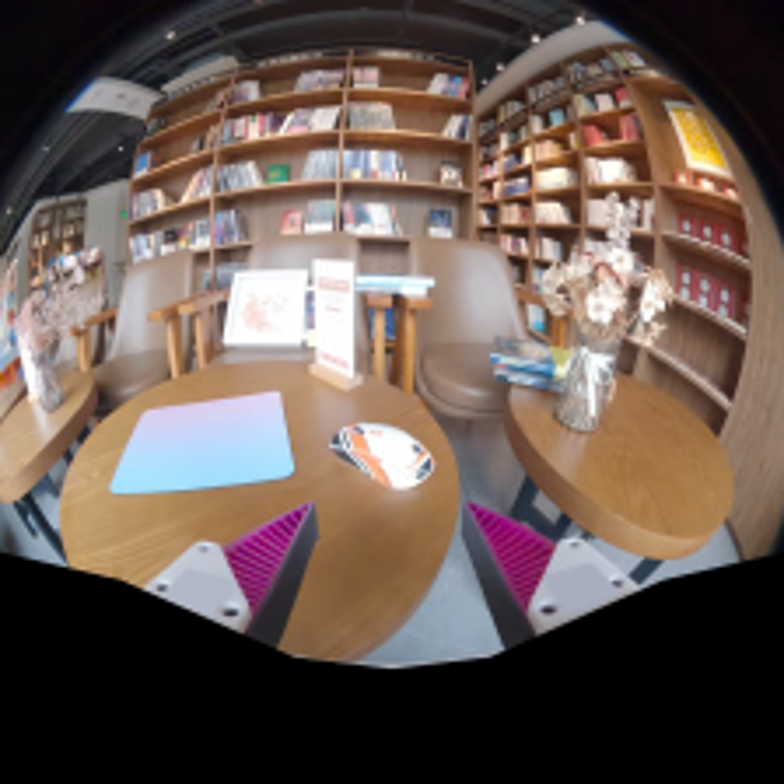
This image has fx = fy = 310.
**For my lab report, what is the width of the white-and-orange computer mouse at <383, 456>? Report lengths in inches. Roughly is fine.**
It measures about 2 inches.

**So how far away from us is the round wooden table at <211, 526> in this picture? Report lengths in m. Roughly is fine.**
Its depth is about 0.24 metres.

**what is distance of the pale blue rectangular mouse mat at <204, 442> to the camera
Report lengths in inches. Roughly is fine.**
The depth is 14 inches.

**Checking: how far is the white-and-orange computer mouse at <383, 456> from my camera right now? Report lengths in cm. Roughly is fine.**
About 33 centimetres from the camera.

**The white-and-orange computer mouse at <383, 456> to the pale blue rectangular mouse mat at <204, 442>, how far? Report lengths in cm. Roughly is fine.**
Close to 24 centimetres.

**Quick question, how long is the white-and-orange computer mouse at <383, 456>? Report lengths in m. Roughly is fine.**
Approximately 0.11 metres.

